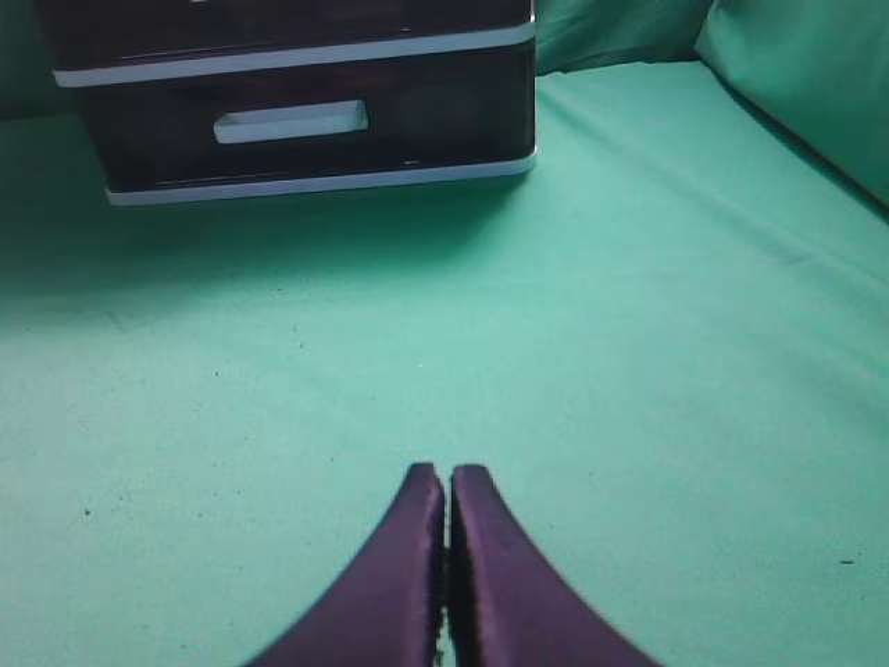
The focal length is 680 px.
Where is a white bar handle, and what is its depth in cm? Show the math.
Position in the image: (338, 117)
Opposite edges: (214, 130), (366, 114)
Span in pixels = √((366 - 214)² + (130 - 114)²) = 153 px
True span ≈ 10.1 cm
Depth = focal length × true span / span in pixels = 680 × 10.1 / 153 = 44.9 cm
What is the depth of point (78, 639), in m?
0.24
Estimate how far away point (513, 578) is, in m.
0.08
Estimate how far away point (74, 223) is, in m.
0.51
